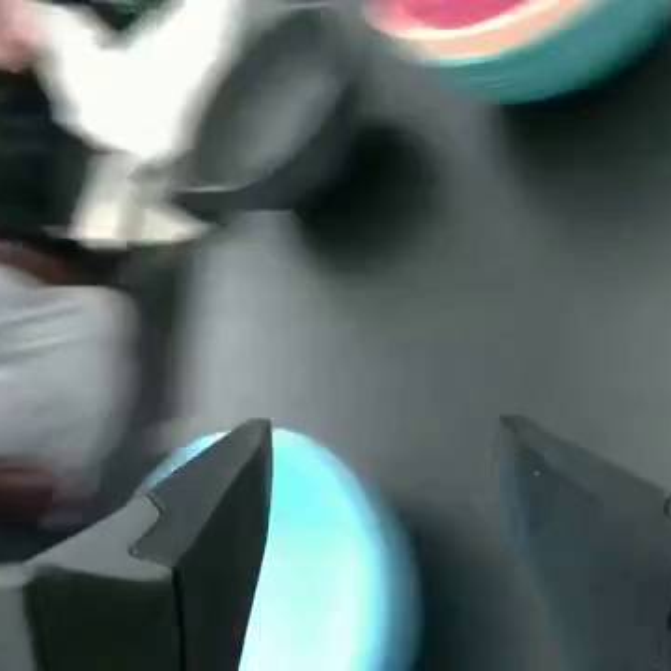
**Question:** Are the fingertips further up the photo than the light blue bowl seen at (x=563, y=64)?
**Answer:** no

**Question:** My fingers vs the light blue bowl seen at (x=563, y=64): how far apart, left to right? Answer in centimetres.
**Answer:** right 10.3

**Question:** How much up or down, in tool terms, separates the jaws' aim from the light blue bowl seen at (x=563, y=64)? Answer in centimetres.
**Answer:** up 7.9

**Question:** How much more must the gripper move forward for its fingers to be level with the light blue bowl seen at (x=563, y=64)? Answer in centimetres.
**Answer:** 21.7

